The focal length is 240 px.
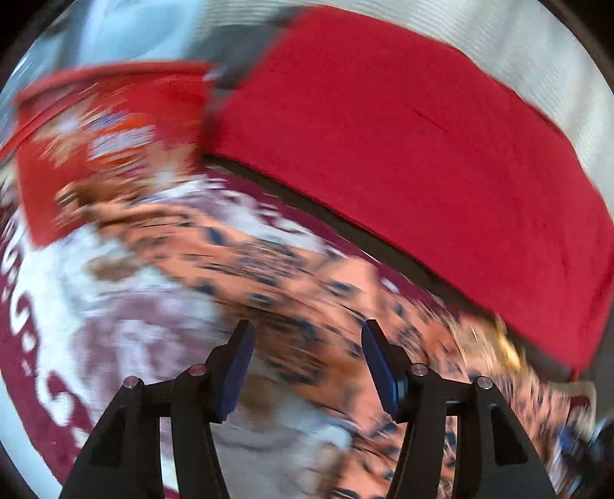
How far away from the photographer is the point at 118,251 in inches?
6.82

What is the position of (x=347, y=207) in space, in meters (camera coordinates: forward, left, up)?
(0.351, -0.062, 0.085)

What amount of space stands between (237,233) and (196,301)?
0.099 meters

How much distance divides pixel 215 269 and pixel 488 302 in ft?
1.450

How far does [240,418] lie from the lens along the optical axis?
0.438 ft

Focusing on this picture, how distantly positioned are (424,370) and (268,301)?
0.152 meters

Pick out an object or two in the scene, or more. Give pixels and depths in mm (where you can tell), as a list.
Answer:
- red bucket (108, 145)
- blanket (115, 307): 145 mm
- garment (292, 276)

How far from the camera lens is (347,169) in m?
0.344

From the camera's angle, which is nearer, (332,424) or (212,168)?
(332,424)

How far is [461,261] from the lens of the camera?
13.10 inches

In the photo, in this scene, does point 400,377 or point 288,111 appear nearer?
point 400,377

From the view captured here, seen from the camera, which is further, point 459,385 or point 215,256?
point 215,256

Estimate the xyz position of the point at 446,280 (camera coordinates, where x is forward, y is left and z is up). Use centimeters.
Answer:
(34.4, -23.5, -2.9)

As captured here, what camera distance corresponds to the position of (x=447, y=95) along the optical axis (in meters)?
0.277

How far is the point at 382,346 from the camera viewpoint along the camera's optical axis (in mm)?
90

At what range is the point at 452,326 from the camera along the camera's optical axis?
0.904 ft

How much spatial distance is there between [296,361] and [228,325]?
6.2 centimetres

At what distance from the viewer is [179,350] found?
15.0cm
